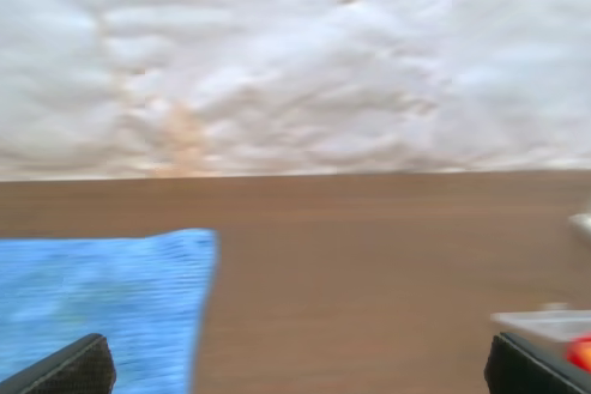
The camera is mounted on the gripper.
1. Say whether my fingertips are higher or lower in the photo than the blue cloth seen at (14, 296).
lower
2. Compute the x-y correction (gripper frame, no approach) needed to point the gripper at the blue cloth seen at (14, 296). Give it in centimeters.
left 28.2 / down 16.4
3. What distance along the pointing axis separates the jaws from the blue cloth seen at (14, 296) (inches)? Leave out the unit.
8.3
